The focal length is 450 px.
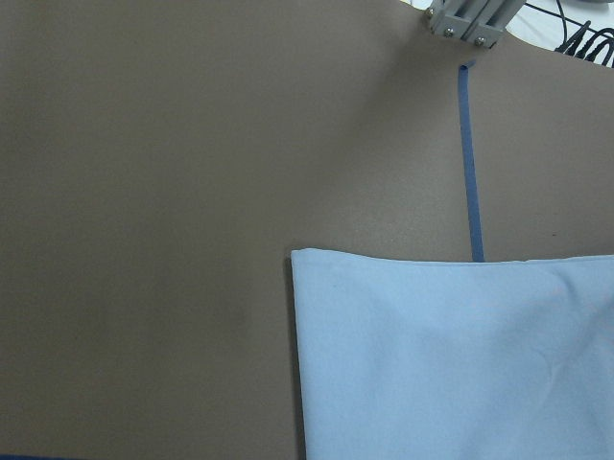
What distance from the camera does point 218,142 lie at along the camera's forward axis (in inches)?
12.72

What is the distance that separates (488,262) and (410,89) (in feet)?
0.533

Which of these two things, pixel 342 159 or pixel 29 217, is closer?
pixel 29 217

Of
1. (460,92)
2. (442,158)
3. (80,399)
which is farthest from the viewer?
(460,92)

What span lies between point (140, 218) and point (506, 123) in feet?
1.052

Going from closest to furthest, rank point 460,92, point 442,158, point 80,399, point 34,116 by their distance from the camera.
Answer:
point 80,399 → point 34,116 → point 442,158 → point 460,92

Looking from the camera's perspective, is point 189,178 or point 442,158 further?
point 442,158

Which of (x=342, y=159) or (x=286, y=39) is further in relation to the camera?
(x=286, y=39)

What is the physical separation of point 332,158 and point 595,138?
270 mm

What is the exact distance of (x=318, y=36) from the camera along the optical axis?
15.21 inches

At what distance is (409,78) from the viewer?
39.3cm

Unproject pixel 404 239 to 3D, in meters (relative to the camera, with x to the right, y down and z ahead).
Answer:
(0.072, 0.005, 0.330)

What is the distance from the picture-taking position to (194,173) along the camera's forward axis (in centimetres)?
30.9

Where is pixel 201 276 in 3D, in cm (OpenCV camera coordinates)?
(-6.7, 2.8, 28.3)

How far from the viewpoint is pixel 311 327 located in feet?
0.937

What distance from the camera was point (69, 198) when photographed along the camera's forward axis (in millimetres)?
281

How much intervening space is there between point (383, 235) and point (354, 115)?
0.105 metres

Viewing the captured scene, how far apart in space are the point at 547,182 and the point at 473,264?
118 mm

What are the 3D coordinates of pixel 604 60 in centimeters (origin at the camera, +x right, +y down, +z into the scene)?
(34.5, -20.0, 51.4)

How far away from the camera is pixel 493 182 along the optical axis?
14.64 inches

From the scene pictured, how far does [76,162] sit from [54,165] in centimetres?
1.3

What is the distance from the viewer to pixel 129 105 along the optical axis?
0.317 meters

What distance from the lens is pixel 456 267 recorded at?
331mm
